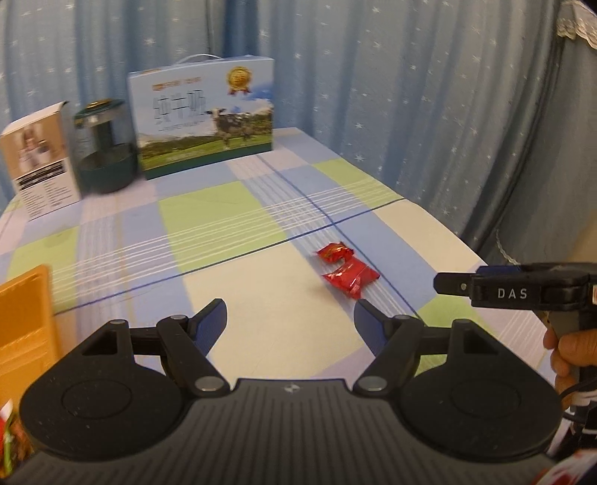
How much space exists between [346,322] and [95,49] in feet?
2.730

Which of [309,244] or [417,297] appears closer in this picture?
[417,297]

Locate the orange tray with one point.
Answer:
(22, 321)

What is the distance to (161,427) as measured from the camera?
0.042m

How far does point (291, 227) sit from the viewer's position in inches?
15.17

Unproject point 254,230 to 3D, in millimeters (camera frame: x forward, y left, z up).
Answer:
(377, 51, 7)

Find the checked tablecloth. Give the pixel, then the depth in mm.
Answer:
(224,224), 383 mm

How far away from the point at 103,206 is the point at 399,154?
0.929 metres

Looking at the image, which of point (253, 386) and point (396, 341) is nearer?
point (253, 386)

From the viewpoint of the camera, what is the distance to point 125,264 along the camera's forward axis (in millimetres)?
311

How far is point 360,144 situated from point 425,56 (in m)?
0.391

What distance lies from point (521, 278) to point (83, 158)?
1.949ft

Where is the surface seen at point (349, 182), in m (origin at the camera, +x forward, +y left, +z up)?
(0.492, -0.104, 0.097)

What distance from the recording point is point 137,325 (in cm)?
25.0

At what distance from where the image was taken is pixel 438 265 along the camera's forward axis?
344 mm

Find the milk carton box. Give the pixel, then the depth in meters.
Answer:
[203,116], 0.462 meters

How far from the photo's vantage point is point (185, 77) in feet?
1.317

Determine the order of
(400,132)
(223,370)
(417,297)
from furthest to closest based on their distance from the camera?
(400,132) > (417,297) > (223,370)

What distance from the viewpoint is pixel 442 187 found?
101.1cm

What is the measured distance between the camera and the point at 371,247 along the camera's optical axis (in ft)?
1.197
